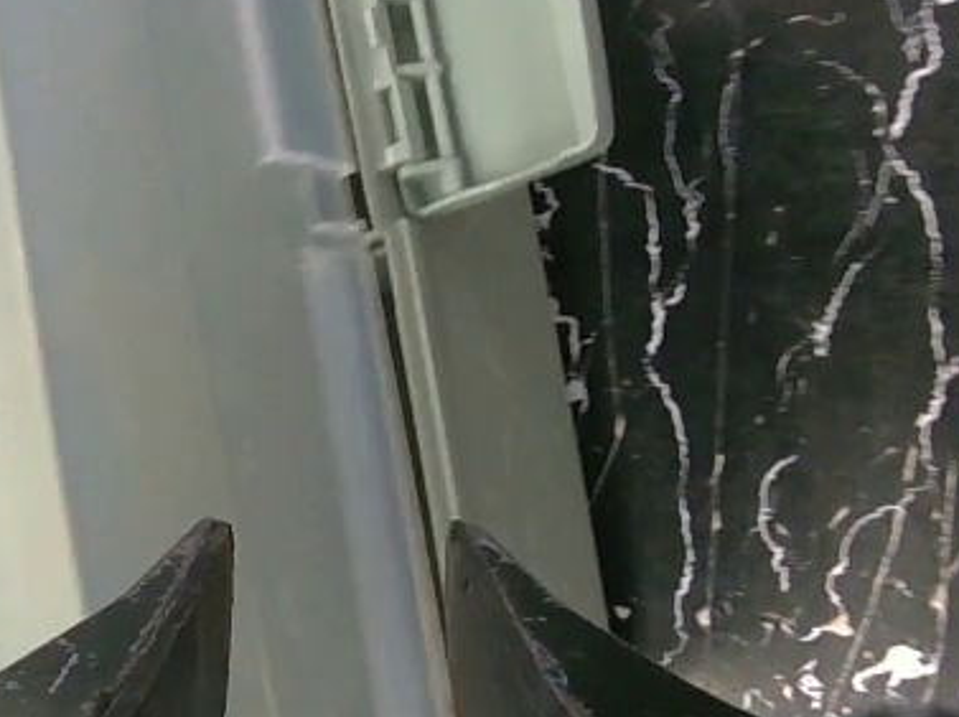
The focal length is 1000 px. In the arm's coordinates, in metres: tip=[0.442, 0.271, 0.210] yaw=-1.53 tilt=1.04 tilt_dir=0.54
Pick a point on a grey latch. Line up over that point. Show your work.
Grey latch: pixel (459, 11)
Where the gripper would land: (759, 482)
Offset right in the image: about -0.039 m
Offset up in the image: about 0.121 m
Image right, in the arm's axes = (cos(yaw), sin(yaw)) = (cos(-1.53), sin(-1.53)) = (0.041, -0.999)
Image up, in the arm's axes = (-sin(yaw), cos(yaw)) = (0.999, 0.041)
Move = offset right * image right + offset up * image up = -0.039 * (0.041, -0.999) + 0.121 * (0.999, 0.041) = (0.119, 0.044) m
New position = tip + move = (0.442, 0.271) + (0.119, 0.044) = (0.561, 0.315) m
Distance to move = sqrt(0.119^2 + 0.044^2) = 0.127 m
Lined up to begin with (within 0.02 m)? 0.127 >= 0.02, so no
